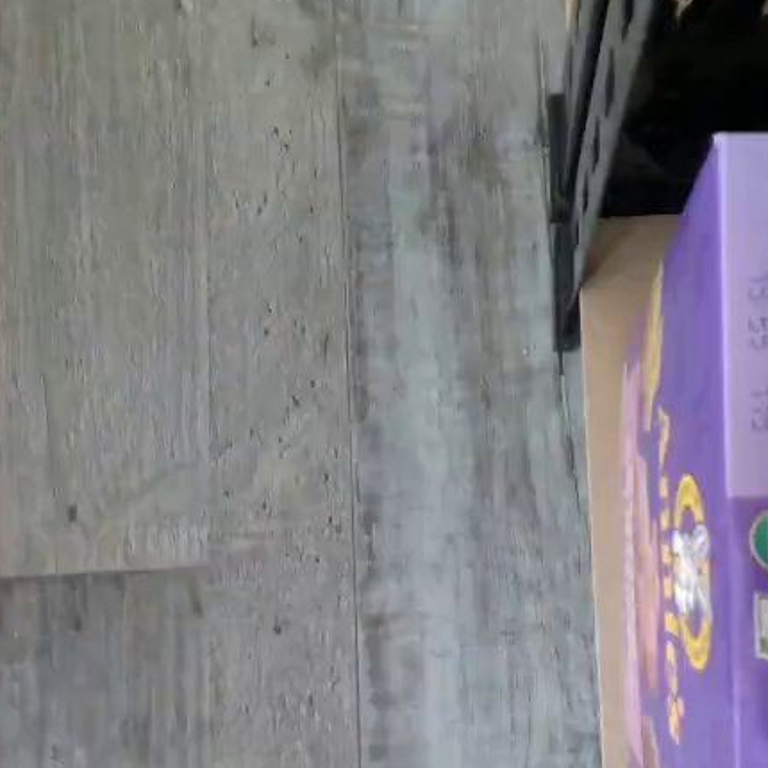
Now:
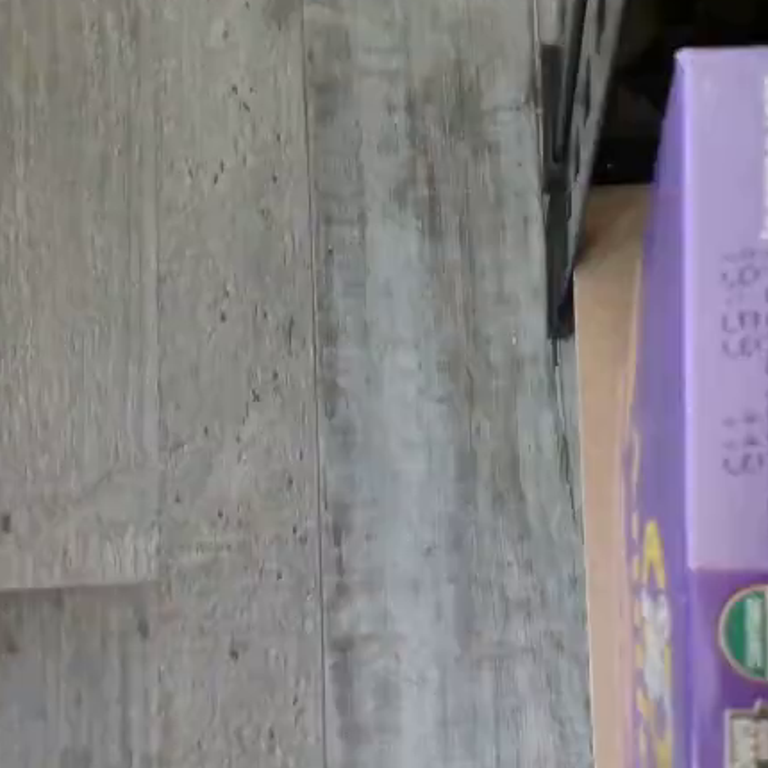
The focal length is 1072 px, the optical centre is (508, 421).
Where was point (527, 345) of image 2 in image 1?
[536, 356]
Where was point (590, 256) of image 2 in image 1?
[595, 278]
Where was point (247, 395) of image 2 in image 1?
[287, 401]
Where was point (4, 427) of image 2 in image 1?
[71, 429]
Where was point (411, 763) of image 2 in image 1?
[435, 726]
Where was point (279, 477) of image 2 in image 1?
[316, 473]
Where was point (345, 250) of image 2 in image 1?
[375, 273]
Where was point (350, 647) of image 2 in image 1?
[381, 624]
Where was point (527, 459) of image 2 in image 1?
[536, 457]
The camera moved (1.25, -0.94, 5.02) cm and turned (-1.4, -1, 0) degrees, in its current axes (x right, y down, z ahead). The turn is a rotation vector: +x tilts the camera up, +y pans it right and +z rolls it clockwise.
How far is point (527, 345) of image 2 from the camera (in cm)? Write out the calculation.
Same point in image 1: (536, 356)
Lens distortion: small
Without the rotation = (536, 356) rotated by (1.4, 1, 0) degrees = (555, 330)
Parallax in x = 555 - 527 = 28 px
Pixels from centre = 555 - 508 = 47 px
Depth = (focal length * move right - pixels from centre * move ahead) / parallax = (1072 * 1.25 - 47 * 5.02) / 28 = (1340 - 235.94) / 28 = 1104.06 / 28 = 39.4 cm
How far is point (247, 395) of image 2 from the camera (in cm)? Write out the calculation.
Same point in image 1: (287, 401)
Lens distortion: small
Without the rotation = (287, 401) rotated by (1.4, 1, 0) degrees = (306, 375)
Parallax in x = 306 - 247 = 59 px
Pixels from centre = 306 - 508 = -202 px
Depth = (focal length * move right - pixels from centre * move ahead) / parallax = (1072 * 1.25 - (-202) * 5.02) / 59 = (1340 - (-1014.04)) / 59 = 2354.04 / 59 = 39.9 cm
